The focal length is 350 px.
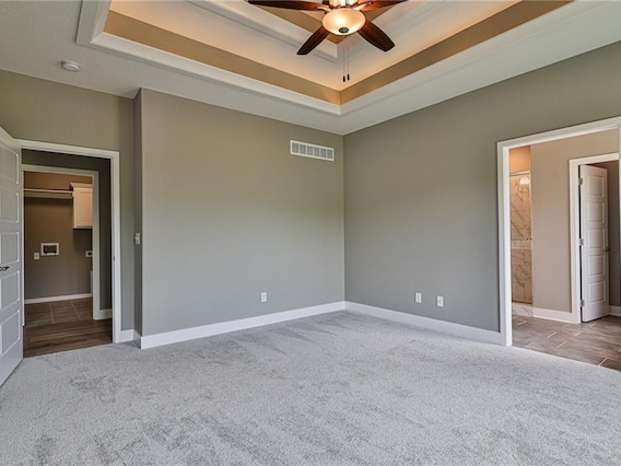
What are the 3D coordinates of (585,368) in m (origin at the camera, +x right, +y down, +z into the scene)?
(2.50, 1.23, 3.16)

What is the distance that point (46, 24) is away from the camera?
2.78m

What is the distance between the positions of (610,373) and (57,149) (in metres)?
5.78

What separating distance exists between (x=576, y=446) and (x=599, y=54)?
10.5 feet

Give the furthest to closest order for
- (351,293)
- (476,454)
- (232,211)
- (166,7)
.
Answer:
(351,293) → (232,211) → (166,7) → (476,454)

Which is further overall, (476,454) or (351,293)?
(351,293)

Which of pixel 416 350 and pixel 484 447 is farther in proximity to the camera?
pixel 416 350

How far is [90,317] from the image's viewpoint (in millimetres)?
5413

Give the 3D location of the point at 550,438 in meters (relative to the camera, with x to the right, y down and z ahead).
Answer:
(1.44, 1.23, 2.09)

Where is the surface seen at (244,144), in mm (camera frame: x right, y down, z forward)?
(-887, -1185, 4772)

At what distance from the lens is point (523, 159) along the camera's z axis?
6.22 meters

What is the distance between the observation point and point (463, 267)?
421cm

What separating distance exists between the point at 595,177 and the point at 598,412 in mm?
3956

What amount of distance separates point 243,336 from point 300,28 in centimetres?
360

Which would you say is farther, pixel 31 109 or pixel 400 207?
pixel 400 207

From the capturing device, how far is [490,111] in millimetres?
3928

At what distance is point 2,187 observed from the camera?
10.00 feet

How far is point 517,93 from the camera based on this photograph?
3.69m

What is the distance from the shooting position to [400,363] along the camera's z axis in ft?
10.9

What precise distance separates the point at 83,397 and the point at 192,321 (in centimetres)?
161

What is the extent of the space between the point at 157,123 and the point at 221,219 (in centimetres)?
133

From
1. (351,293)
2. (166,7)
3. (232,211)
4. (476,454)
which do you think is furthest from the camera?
(351,293)

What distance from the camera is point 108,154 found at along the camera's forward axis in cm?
412
